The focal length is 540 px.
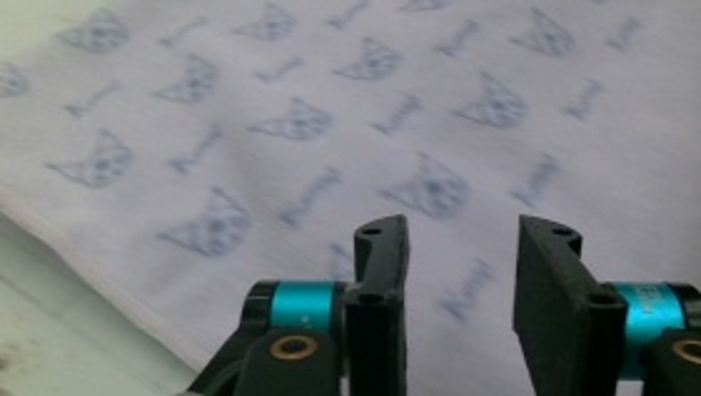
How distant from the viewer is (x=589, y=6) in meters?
0.273

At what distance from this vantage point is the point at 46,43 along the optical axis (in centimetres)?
27.8

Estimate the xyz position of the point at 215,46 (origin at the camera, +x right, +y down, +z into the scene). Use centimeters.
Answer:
(-6.3, -7.2, 27.4)

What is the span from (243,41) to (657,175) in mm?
196

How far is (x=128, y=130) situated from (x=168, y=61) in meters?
0.047

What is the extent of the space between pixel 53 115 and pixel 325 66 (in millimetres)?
117

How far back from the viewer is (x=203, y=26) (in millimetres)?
284

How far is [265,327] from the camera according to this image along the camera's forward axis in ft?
0.273

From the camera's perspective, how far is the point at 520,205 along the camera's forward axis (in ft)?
0.642

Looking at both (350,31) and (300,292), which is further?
(350,31)

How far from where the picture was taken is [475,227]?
192 mm

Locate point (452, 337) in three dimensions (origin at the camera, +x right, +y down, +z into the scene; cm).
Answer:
(3.3, 4.4, 16.7)

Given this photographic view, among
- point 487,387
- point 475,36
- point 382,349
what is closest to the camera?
point 382,349

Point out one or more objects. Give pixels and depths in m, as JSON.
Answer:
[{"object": "mat", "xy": [253, 170], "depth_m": 0.221}]

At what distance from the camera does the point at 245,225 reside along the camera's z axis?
20.4 cm

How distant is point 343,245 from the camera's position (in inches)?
7.61

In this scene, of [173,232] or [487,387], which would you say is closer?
[487,387]

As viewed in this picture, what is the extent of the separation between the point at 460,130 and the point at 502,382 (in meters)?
0.106
